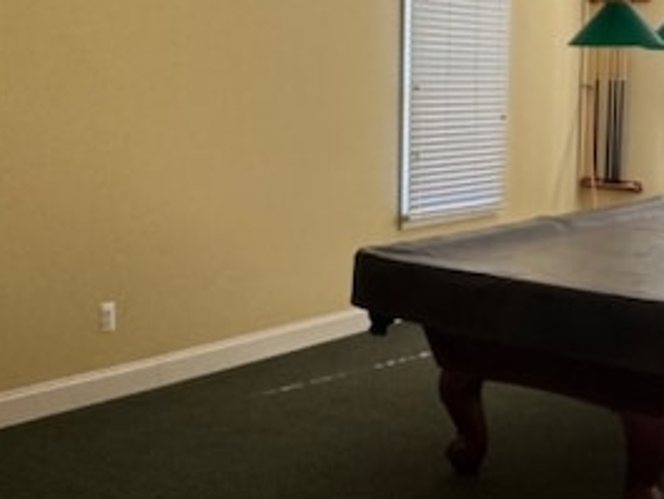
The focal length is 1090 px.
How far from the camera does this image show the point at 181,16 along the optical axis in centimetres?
458

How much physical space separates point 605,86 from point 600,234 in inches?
115

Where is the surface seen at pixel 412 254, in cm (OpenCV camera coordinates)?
(26, 2, 344)

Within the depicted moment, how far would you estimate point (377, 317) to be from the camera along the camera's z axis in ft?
11.3

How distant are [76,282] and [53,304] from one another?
4.8 inches

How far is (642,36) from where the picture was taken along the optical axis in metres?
3.45

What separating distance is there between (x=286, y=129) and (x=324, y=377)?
3.80ft

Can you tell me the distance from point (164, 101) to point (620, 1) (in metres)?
1.99

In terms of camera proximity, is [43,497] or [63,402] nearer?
[43,497]

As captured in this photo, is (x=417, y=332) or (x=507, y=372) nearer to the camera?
(x=507, y=372)

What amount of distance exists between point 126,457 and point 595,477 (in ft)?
5.26

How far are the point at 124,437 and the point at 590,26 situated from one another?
2.21 metres

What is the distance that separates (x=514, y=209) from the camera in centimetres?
650

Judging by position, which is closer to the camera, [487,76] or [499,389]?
[499,389]

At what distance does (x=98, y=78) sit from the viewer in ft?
14.3

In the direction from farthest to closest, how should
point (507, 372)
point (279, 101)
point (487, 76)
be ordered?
point (487, 76) > point (279, 101) > point (507, 372)

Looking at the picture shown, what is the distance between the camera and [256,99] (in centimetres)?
493

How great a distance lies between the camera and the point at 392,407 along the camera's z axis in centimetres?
438

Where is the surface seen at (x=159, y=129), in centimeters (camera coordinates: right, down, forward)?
(-69, -49, 458)

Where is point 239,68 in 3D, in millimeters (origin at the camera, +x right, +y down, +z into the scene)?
(-396, -792, 4839)

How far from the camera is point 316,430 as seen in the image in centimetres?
414

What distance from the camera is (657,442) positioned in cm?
312

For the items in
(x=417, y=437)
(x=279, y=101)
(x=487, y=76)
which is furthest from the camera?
(x=487, y=76)
